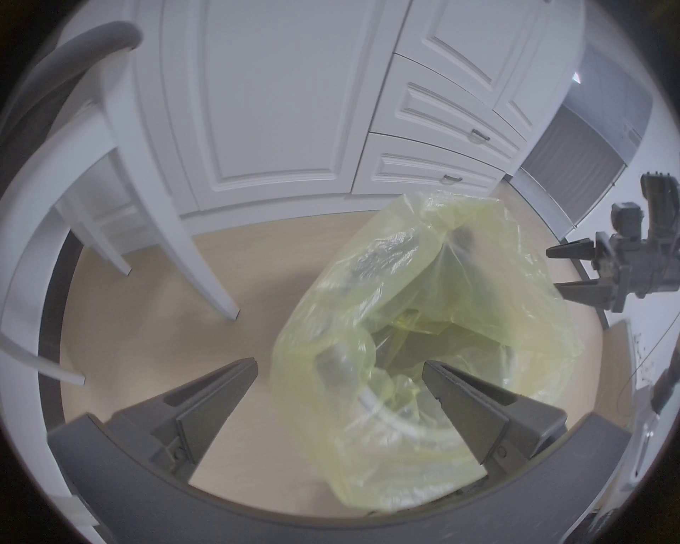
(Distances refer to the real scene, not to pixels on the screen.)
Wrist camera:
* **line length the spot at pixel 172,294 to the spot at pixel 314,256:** 0.365 metres
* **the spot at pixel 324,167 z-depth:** 0.409 metres
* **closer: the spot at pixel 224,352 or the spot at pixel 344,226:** the spot at pixel 224,352
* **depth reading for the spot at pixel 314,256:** 0.469 metres
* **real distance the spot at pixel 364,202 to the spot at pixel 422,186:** 0.219 metres
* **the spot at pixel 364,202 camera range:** 0.568 metres
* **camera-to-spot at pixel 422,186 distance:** 0.570 metres
